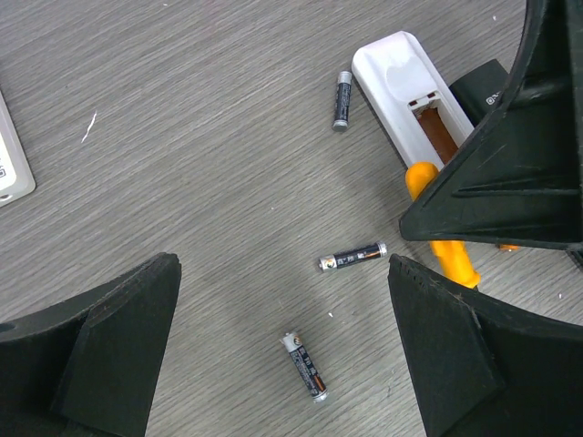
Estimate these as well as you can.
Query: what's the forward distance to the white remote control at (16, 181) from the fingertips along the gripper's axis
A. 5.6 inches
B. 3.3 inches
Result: B
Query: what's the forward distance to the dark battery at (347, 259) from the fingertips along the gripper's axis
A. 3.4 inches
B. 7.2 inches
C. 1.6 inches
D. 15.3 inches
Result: C
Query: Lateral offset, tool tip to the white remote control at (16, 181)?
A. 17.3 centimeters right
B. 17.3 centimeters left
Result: B
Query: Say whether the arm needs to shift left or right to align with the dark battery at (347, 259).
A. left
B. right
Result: B
